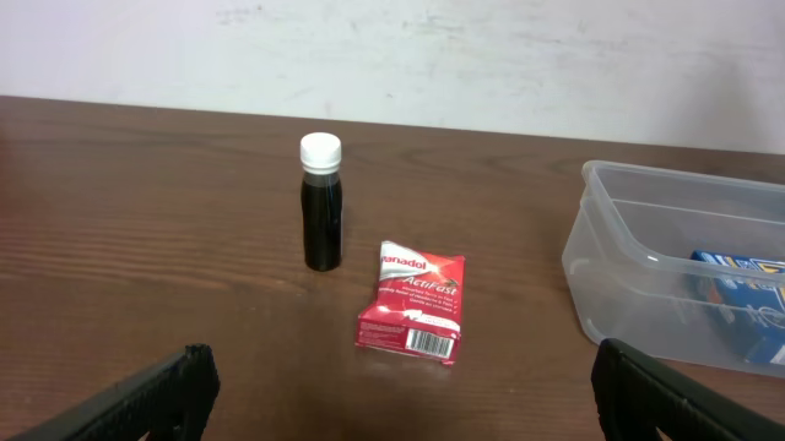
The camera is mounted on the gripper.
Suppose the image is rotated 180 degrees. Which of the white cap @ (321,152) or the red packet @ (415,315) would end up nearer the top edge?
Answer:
the red packet
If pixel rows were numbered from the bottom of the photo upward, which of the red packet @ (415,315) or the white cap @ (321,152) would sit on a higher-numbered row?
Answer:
the white cap
